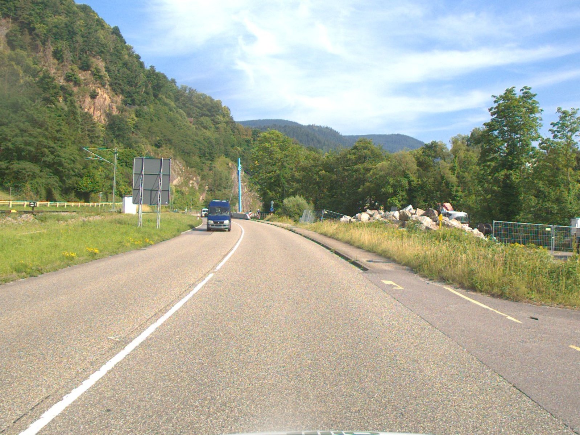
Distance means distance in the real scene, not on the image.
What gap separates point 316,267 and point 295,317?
8730 millimetres

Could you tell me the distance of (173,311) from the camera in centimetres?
951

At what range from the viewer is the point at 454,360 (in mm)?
6207

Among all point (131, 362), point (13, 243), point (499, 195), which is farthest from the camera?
point (499, 195)

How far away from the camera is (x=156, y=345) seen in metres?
6.87

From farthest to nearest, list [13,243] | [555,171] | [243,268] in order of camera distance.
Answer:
[555,171] > [13,243] > [243,268]

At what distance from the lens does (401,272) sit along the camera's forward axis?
51.7ft

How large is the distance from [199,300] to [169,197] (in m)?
29.6

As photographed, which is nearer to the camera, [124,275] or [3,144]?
[124,275]

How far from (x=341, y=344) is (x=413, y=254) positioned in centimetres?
1102

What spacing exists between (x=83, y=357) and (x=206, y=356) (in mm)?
1322

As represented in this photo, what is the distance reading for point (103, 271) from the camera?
52.6ft

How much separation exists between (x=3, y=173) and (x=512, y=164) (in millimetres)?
65233

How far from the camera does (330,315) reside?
9062mm

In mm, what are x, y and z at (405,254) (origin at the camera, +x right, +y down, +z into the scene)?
(3642, 1108, 18436)

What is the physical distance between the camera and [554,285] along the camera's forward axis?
12.4m

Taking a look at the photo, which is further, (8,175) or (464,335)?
(8,175)

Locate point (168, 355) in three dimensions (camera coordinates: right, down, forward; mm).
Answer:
(-1341, 1456, 6524)

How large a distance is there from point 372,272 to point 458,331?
799 cm

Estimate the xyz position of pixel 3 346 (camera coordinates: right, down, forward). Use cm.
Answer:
(-336, 144, 695)

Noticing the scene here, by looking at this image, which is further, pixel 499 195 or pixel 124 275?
pixel 499 195

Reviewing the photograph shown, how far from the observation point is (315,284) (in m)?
13.3

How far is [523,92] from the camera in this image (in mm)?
57640
